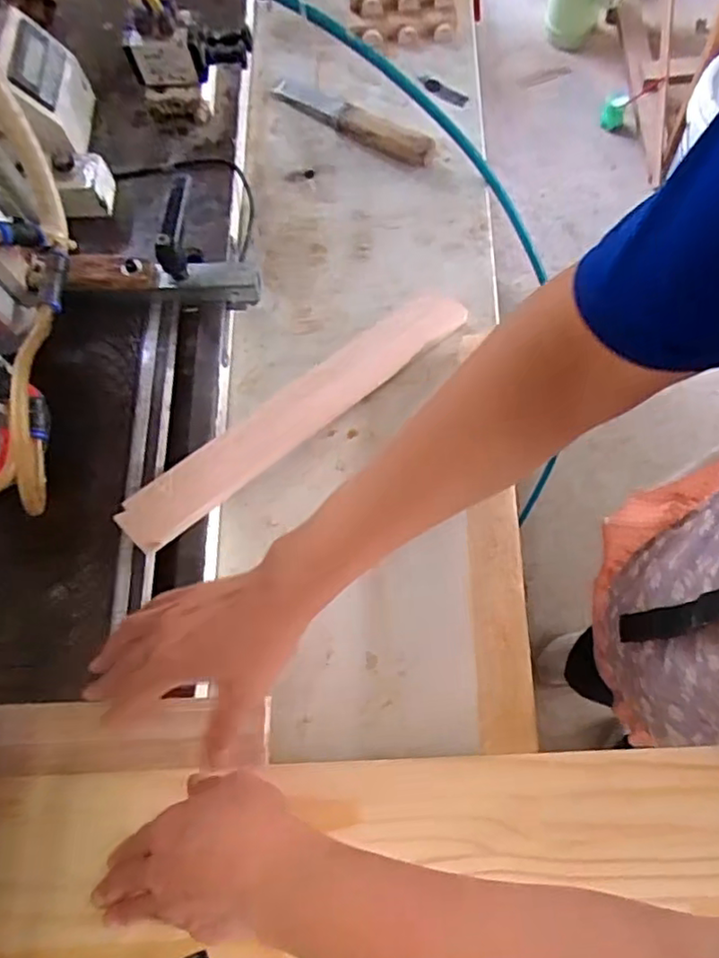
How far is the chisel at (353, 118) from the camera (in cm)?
62.8
